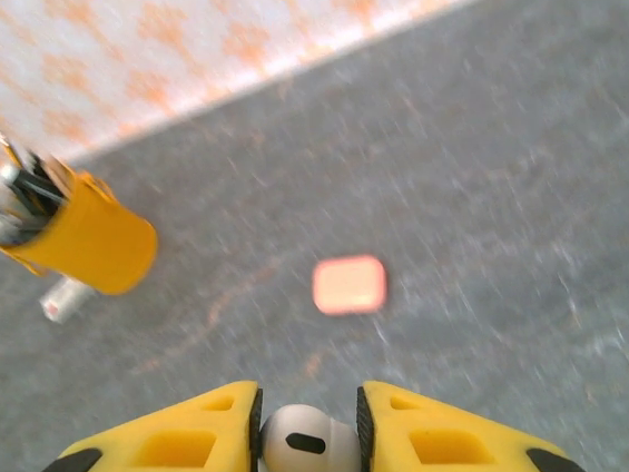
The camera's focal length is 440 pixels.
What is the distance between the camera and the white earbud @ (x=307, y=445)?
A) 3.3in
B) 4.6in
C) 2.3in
A) 3.3in

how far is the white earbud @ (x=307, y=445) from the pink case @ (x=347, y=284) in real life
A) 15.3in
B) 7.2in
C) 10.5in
C) 10.5in

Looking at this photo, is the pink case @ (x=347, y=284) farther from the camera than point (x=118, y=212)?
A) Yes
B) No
B) No

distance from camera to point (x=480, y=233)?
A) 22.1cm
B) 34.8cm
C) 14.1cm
B) 34.8cm

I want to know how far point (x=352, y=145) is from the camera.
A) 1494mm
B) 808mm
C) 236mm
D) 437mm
D) 437mm

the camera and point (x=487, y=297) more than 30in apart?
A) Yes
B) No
B) No

